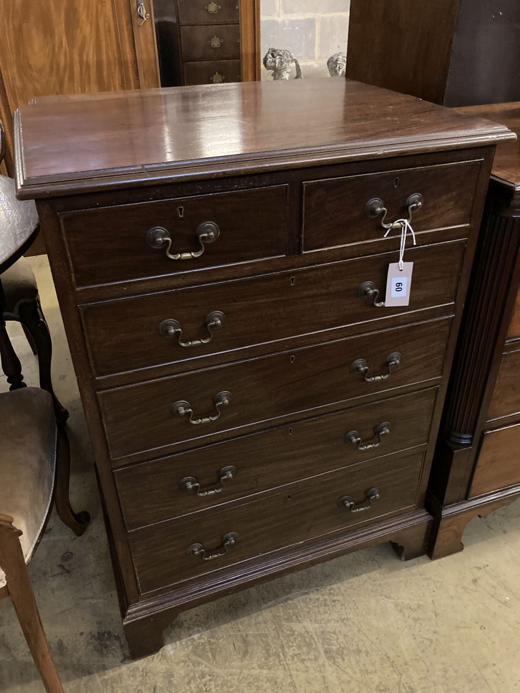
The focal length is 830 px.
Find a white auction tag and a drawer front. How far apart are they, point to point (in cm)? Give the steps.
White auction tag: pixel (399, 284), depth ~ 139.2 cm
Drawer front: pixel (258, 308), depth ~ 132.9 cm
Offset in the image plane ~ 24.0 cm
Depth offset = 139.2 - 132.9 = 6.3 cm
Total distance = sqrt(offset in the image plane**2 + depth offset**2) = sqrt(24.0**2 + 6.3**2) = 24.8 cm
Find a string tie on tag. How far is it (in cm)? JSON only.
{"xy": [403, 235], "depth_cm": 134.2}
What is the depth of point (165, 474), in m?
1.44
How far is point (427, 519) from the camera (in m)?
1.76
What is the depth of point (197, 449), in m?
1.44
